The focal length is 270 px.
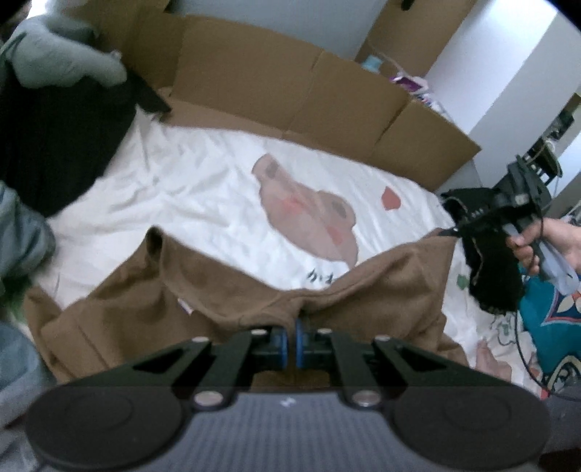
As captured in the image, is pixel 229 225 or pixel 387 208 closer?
pixel 229 225

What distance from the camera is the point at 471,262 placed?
49.3 cm

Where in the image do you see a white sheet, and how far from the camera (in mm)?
[203, 189], 338 mm

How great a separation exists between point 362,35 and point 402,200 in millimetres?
380

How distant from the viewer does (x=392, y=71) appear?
55.9 cm

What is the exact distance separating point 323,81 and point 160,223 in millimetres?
408

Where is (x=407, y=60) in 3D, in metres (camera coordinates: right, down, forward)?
(0.329, -0.541, 0.595)

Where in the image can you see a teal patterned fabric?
(548,320)

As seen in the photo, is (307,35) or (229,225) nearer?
(229,225)

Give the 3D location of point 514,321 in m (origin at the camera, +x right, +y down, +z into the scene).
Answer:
(0.523, 0.179, 0.461)

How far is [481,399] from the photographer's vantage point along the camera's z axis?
0.044 metres

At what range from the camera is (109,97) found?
0.261 metres

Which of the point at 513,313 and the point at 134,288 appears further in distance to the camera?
the point at 513,313

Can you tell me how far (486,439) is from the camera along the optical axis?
0.031 meters

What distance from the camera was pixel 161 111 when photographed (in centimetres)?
40.1

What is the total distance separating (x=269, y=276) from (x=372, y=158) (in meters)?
0.442

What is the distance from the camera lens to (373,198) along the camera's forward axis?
501 mm

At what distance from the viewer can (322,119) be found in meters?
0.537

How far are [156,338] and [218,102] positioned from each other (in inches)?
19.12
